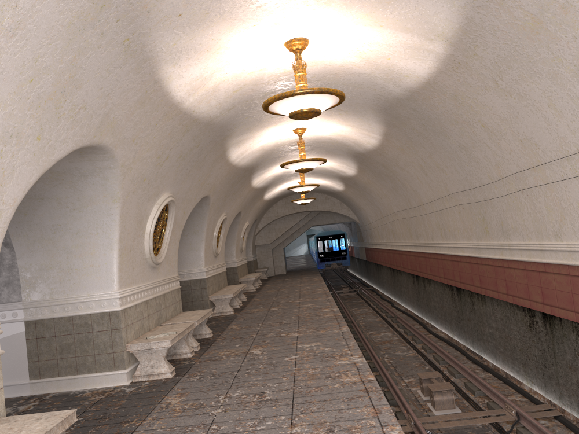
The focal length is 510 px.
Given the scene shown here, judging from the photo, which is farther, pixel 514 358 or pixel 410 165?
pixel 410 165

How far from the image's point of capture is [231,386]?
19.9 feet

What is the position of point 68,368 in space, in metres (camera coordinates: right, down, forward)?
(-2.92, 2.00, 6.78)

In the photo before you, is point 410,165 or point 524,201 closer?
point 524,201

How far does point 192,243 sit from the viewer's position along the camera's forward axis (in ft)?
42.0

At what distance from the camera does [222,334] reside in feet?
32.6

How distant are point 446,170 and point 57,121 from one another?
6806 millimetres

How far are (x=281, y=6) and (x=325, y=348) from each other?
4753 millimetres

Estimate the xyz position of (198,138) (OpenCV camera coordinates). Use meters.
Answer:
(-1.44, -1.25, 8.11)

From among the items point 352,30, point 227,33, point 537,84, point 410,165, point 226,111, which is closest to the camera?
point 537,84

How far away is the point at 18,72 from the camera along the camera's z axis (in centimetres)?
363

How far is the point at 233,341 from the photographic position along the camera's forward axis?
8984 millimetres

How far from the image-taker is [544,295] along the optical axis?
6.75m

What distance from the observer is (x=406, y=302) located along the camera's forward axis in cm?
1713

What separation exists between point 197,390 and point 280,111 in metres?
3.45

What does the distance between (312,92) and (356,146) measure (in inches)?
263

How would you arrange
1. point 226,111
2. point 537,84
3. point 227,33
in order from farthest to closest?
point 226,111 → point 227,33 → point 537,84

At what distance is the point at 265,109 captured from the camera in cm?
619

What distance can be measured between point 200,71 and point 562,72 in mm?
3808

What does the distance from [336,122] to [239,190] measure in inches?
193

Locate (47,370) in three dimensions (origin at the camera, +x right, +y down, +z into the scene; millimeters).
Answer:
(-3198, 2021, 6782)

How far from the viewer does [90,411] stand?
5701mm

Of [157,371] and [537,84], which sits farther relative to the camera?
[157,371]
